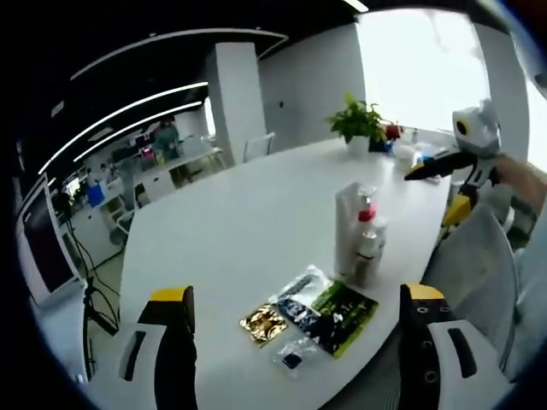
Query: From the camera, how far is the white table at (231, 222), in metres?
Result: Around 0.540 m.
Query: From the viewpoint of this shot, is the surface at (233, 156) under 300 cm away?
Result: yes
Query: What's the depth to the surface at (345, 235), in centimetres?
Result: Roughly 24.2 cm from the viewpoint.
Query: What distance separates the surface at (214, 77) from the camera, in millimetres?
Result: 1952 mm from the camera.
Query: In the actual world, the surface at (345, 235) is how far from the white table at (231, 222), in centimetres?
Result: Around 39.6 cm, point to point.
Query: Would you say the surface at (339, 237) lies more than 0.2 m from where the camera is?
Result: yes
